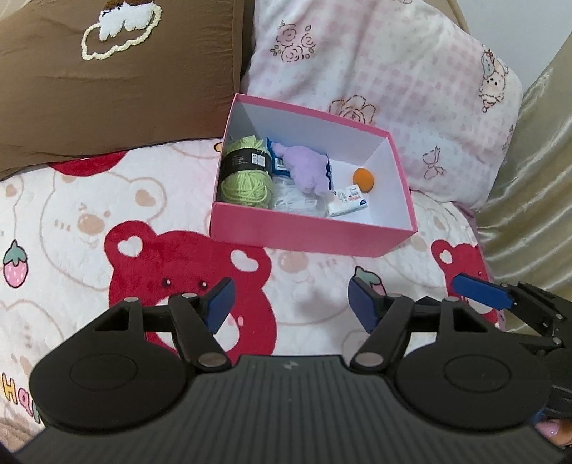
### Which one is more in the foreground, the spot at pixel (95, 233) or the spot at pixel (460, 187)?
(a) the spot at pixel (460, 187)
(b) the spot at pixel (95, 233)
(b)

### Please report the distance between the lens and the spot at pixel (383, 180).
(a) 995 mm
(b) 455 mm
(b)

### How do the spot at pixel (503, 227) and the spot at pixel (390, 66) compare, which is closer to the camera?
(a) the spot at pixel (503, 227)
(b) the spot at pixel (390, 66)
(b)

